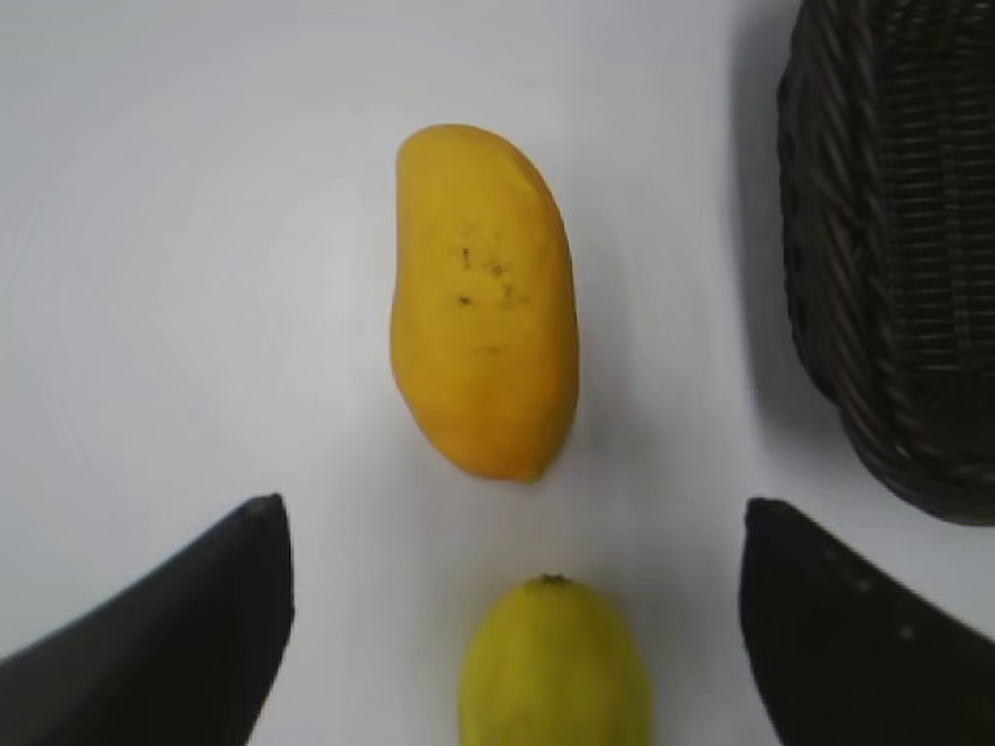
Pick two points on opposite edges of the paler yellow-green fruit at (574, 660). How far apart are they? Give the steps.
True span ≈ 5.5 cm
Opposite edges: (464, 660), (642, 660)
Apparent span = 642 - 464 = 178 px
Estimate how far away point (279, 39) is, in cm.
28.5
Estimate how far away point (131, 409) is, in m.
0.277
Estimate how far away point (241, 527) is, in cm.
10.5
